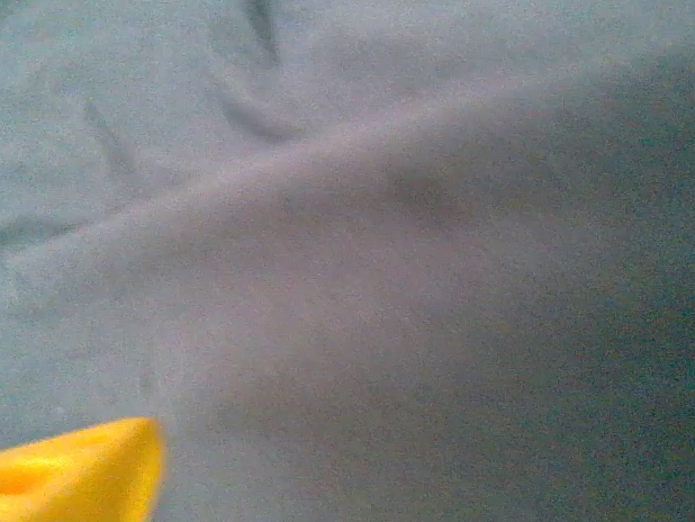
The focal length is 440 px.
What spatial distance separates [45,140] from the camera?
0.829ft

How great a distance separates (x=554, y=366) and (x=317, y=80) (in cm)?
15.9

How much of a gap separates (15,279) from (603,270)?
28.7 cm

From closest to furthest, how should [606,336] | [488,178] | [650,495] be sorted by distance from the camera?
[650,495]
[606,336]
[488,178]

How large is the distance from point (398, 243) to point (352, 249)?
0.064 ft

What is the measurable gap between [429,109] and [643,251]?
3.87 inches

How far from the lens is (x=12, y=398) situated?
0.226m

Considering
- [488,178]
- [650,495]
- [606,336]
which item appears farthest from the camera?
[488,178]

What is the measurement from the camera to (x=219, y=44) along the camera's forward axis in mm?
228

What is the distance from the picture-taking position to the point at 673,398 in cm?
14.5

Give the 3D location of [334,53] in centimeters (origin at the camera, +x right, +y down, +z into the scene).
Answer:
(-0.6, -9.7, 20.7)

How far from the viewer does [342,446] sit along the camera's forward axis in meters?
0.173

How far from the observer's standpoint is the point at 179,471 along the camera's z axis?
0.627ft

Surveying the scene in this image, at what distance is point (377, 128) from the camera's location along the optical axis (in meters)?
0.194

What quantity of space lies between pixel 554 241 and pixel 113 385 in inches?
8.12

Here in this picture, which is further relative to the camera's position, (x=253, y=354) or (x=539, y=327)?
(x=253, y=354)

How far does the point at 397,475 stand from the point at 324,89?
0.168m

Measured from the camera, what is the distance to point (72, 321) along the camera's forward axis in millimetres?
223

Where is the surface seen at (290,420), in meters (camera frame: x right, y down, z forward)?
(-0.023, 0.065, 0.181)

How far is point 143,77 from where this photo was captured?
0.240 m

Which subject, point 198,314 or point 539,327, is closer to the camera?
point 539,327

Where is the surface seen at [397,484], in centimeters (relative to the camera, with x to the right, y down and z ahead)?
(1.9, 8.4, 16.5)
